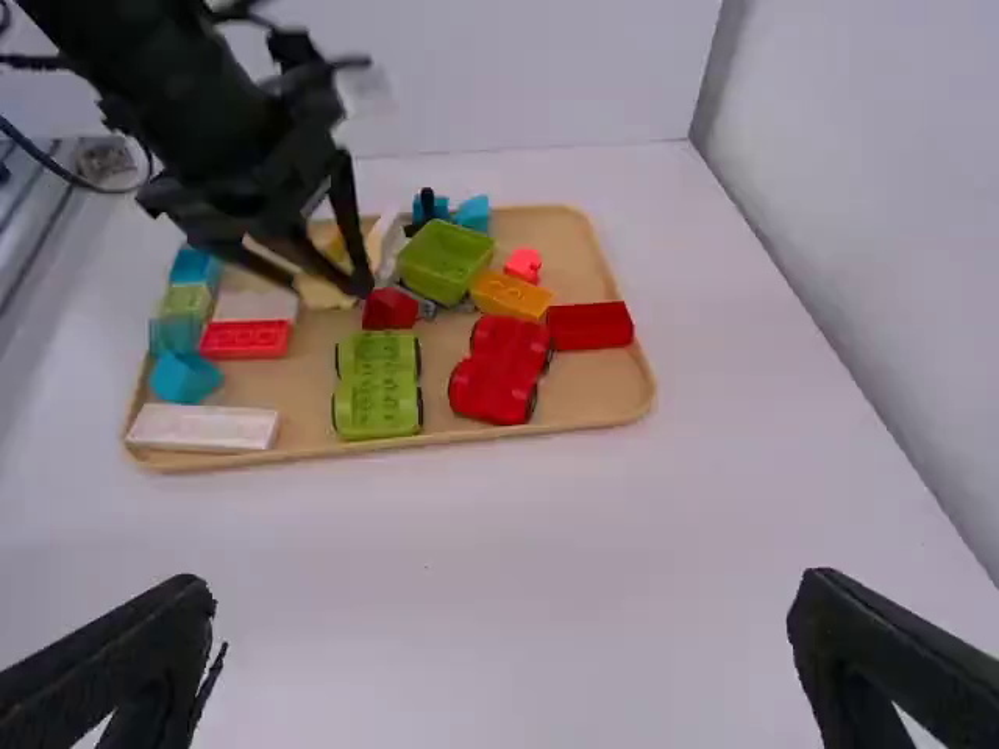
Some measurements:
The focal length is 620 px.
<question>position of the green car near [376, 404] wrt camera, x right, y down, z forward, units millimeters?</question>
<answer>(-86, 16, 424)</answer>
